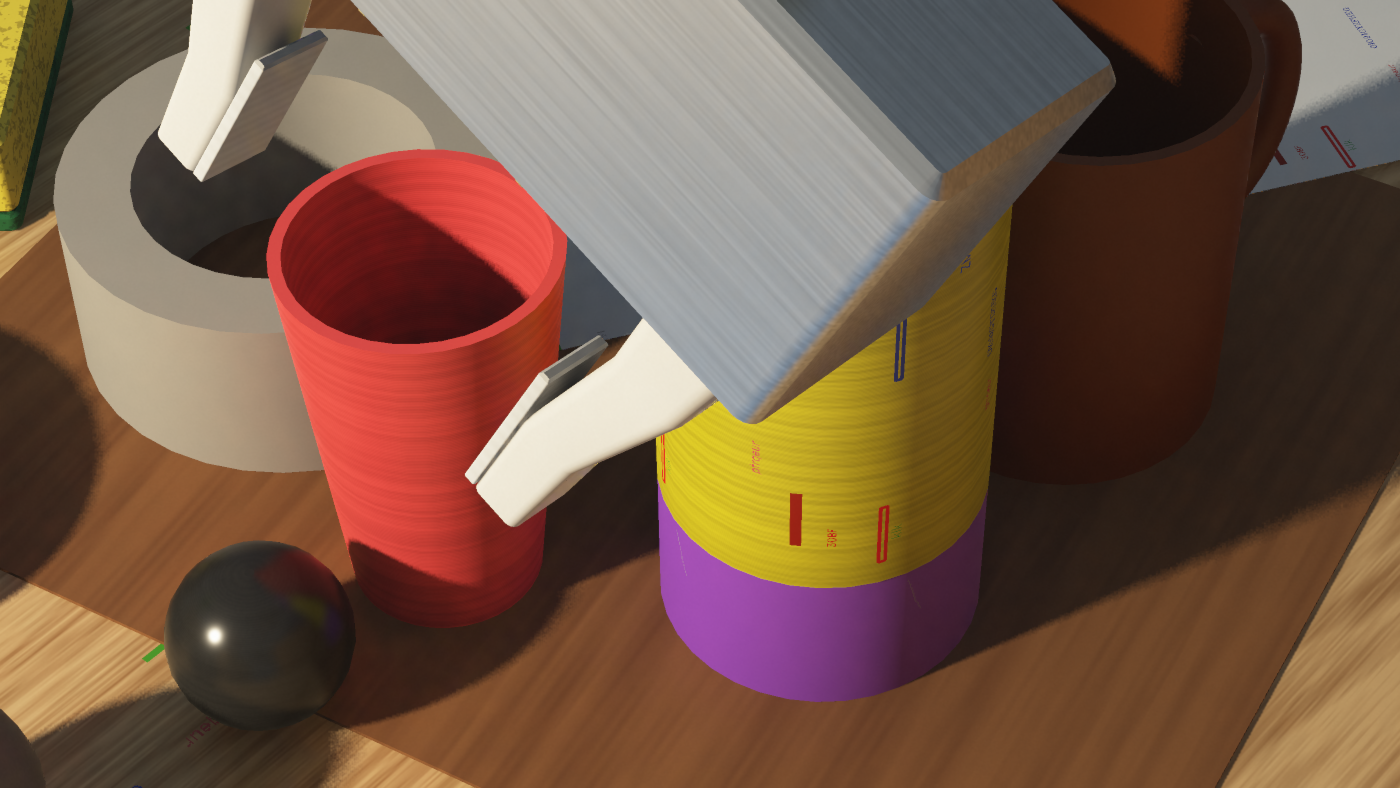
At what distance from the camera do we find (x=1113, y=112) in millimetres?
769

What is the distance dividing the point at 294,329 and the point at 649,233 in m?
0.25

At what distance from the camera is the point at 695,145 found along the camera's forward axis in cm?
40.9

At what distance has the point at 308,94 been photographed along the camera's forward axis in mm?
798

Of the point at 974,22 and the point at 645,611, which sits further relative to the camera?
the point at 645,611

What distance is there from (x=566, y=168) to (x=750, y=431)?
231mm

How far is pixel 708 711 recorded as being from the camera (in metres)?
0.71

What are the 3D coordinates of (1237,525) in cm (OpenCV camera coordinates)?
(13.0, 3.2, 74.6)

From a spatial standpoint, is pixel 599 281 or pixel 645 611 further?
pixel 599 281

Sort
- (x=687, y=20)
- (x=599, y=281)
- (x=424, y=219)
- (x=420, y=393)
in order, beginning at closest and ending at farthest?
1. (x=687, y=20)
2. (x=420, y=393)
3. (x=424, y=219)
4. (x=599, y=281)

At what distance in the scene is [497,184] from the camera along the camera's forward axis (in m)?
0.69

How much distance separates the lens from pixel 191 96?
0.49 meters

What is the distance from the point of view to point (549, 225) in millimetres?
675

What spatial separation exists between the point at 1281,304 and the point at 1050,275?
11.6 centimetres

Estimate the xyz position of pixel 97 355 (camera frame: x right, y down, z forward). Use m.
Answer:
(-0.149, -0.010, 0.767)

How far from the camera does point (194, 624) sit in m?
0.68

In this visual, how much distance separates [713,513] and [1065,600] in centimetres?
10.1

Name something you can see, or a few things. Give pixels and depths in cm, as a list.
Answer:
- cup (423, 402): 66.0 cm
